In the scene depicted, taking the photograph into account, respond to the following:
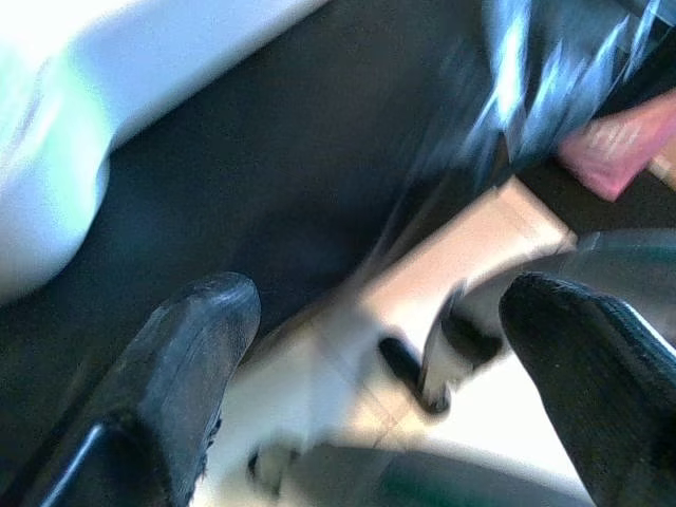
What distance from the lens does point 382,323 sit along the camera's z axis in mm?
834

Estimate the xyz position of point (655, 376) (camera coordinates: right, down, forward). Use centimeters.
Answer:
(4.5, 1.7, 6.2)

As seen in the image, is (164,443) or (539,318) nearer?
(164,443)

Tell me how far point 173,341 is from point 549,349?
7.1cm

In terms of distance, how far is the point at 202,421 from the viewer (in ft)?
0.245

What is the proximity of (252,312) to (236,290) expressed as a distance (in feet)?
0.038

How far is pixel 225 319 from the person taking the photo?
8.2 cm

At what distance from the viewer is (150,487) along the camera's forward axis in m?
0.062

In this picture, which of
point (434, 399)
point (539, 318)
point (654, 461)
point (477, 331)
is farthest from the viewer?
point (434, 399)

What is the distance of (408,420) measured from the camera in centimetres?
78.3

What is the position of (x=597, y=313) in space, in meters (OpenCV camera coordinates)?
(0.044, 0.010, 0.075)

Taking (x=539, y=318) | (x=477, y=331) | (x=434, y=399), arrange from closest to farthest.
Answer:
1. (x=539, y=318)
2. (x=477, y=331)
3. (x=434, y=399)

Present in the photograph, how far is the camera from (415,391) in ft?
2.612

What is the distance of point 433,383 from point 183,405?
564mm

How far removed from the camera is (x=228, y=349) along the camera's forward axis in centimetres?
8.5

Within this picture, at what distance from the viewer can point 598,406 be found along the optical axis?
7.2 cm

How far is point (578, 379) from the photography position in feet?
0.254

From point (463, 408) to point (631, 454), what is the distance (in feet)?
2.668

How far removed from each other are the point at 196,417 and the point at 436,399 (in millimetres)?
746

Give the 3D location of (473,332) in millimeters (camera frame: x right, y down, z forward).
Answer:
(140, 83, 461)

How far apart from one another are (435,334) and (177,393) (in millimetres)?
488

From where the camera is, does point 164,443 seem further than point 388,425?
No

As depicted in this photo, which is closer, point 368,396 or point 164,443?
point 164,443
